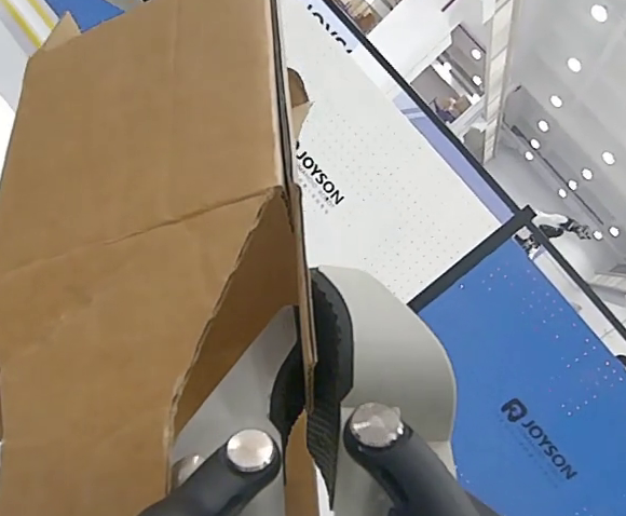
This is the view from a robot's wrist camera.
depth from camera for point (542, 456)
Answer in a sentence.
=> Point (542, 456) has a depth from the camera of 178.3 cm.
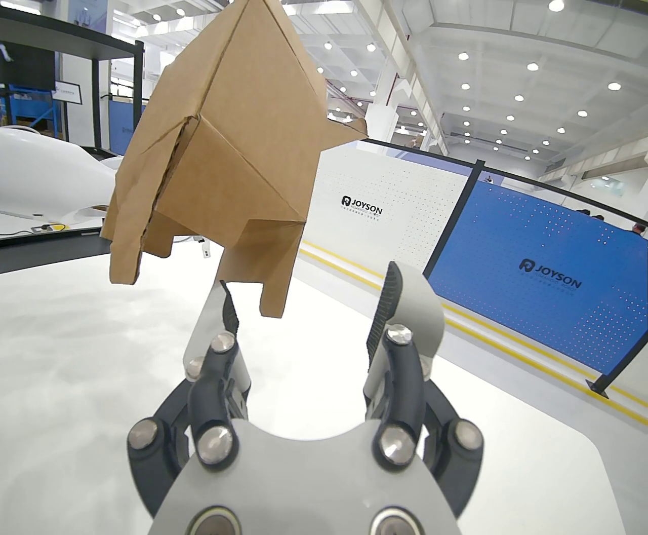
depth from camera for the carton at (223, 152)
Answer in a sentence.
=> The carton at (223, 152) has a depth from the camera of 10.1 cm.
